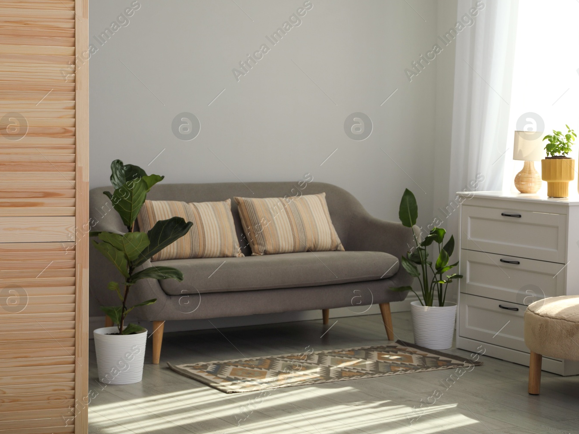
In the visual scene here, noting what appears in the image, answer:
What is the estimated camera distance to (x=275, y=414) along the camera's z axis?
3037 millimetres

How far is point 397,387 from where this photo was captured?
348cm

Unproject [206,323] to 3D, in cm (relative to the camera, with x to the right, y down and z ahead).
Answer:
(-54, 70, 479)

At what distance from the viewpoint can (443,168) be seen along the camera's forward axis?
5.59 meters

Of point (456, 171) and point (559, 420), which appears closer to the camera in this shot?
point (559, 420)

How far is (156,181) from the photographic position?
3.47 metres

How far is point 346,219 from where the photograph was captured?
194 inches

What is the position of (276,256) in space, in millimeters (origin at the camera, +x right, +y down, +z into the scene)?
(-77, 231, 4305)

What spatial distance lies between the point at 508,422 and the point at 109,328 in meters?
1.92

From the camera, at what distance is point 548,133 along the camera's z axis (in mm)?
4607

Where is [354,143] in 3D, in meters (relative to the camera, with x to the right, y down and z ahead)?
(0.47, -0.54, 5.37)

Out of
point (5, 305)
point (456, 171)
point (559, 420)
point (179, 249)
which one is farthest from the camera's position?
point (456, 171)

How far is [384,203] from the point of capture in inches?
218

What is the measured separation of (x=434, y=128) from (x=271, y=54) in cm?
149

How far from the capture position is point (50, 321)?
254cm

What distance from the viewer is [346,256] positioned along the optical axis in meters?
4.31

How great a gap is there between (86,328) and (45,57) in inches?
37.8

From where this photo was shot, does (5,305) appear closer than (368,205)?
Yes

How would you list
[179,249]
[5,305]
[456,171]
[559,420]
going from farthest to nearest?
[456,171]
[179,249]
[559,420]
[5,305]

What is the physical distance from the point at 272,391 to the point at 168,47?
2359 mm

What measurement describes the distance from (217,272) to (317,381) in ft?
2.65

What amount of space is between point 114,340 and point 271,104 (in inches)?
85.6
